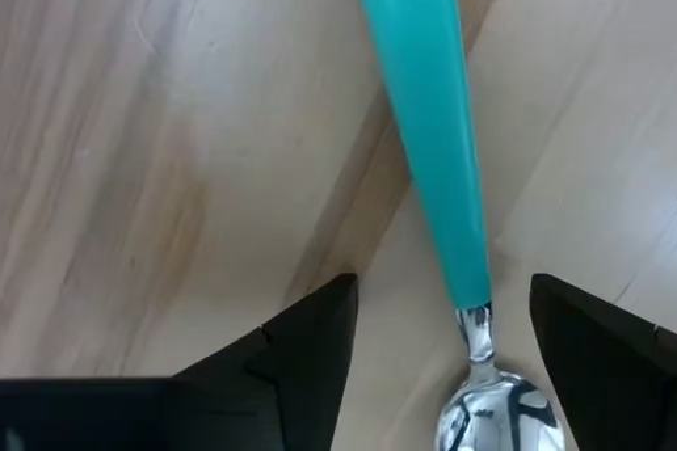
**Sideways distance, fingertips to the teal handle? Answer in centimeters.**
0.8 left

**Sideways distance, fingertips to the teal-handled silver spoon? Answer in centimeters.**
1.5 right

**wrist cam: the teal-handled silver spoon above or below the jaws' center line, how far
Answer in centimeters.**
3.2 down

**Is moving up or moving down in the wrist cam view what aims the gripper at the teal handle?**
up

